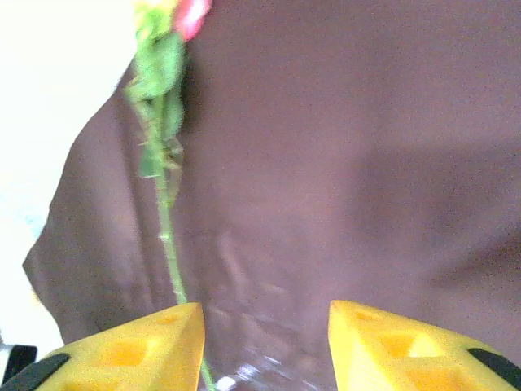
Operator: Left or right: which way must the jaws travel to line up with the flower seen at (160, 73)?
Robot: left
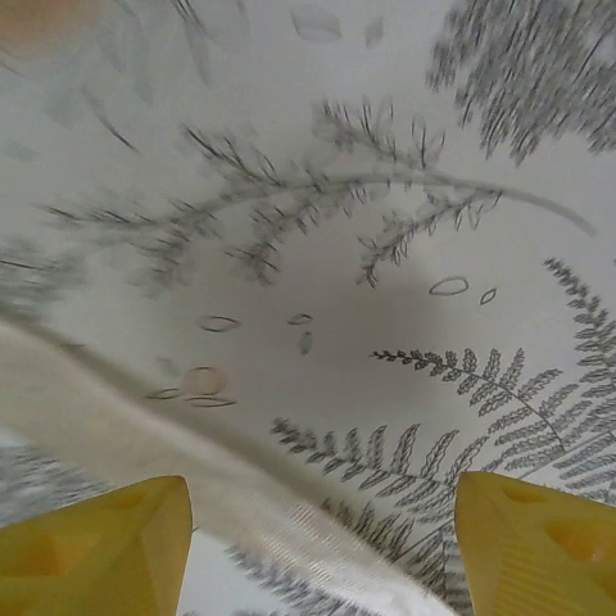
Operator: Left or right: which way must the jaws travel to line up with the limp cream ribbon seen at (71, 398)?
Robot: left
